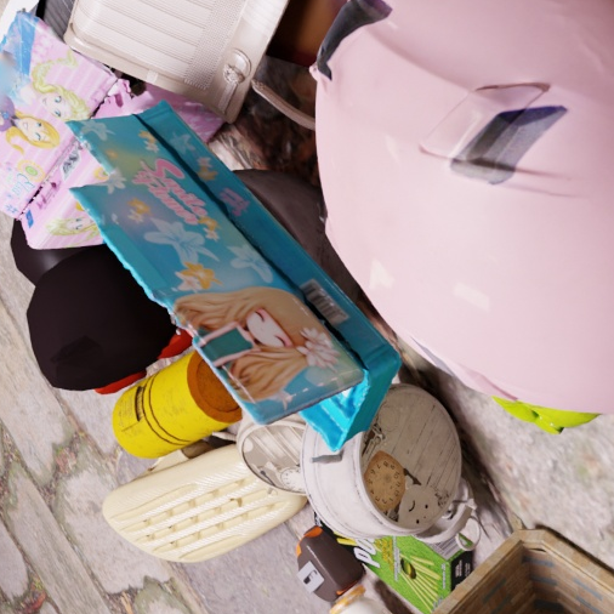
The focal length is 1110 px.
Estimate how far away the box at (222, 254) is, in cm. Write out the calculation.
Edges: (93, 119), (364, 431)
Physical size across the view ≈ 23.9 cm
Size in the image = √((364 − 93)² + (431 − 119)²) = 413 px
Distance from the camera = focal length × physical size ÷ size in the image = 1110 × 23.9 ÷ 413 = 64.2 cm
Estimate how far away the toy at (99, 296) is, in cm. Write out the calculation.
Edges: (12, 225), (144, 372)
Physical size across the view ≈ 17.1 cm
Size in the image = √((144 − 12)² + (372 − 225)²) = 198 px
Distance from the camera = focal length × physical size ÷ size in the image = 1110 × 17.1 ÷ 198 = 95.9 cm
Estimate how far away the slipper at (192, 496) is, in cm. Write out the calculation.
Edges: (102, 514), (306, 499)
Physical size across the view ≈ 18.7 cm
Size in the image = √((306 − 102)² + (514 − 499)²) = 205 px
Distance from the camera = focal length × physical size ÷ size in the image = 1110 × 18.7 ÷ 205 = 101.3 cm
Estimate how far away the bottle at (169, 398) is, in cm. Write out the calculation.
Edges: (118, 441), (221, 382)
Physical size across the view ≈ 10.3 cm
Size in the image = √((221 − 118)² + (441 − 382)²) = 119 px
Distance from the camera = focal length × physical size ÷ size in the image = 1110 × 10.3 ÷ 119 = 96.1 cm
